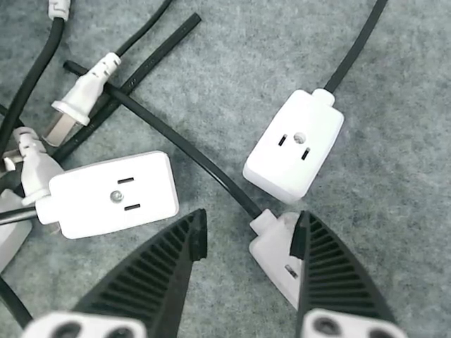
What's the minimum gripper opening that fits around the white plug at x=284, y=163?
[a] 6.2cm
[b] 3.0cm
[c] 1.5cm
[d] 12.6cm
[b]
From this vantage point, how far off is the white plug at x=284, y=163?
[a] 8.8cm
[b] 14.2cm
[b]
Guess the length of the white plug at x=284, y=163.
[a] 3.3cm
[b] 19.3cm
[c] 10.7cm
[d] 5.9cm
[d]
